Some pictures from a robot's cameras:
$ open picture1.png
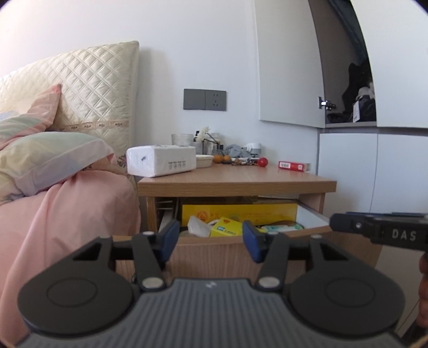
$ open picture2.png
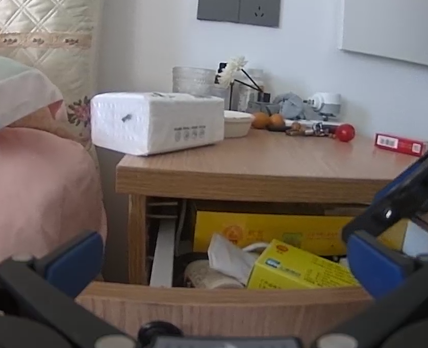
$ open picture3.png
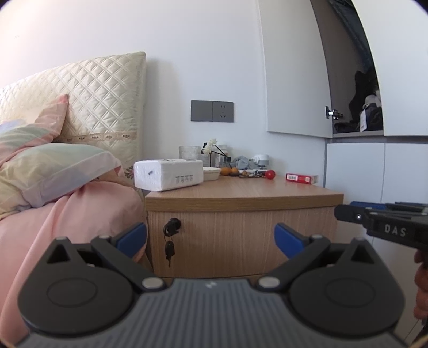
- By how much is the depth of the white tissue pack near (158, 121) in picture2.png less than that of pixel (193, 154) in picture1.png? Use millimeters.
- 95 millimetres
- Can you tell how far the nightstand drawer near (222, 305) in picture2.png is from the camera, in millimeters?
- 181 millimetres
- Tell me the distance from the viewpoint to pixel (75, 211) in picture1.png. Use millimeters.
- 255 millimetres
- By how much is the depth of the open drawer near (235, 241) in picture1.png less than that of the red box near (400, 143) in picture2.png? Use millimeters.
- 321 millimetres
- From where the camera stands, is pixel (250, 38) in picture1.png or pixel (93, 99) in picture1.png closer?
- Pixel (93, 99) in picture1.png
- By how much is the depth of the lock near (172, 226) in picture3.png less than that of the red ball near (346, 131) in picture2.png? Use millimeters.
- 246 millimetres
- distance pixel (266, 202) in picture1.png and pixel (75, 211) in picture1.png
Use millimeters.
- 377 millimetres
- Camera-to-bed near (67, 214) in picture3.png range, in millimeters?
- 251 millimetres
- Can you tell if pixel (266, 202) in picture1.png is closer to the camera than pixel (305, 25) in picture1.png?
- Yes
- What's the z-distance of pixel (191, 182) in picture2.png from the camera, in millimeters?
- 326 millimetres
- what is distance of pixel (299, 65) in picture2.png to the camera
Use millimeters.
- 761 millimetres
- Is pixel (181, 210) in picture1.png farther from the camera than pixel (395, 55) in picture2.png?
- No
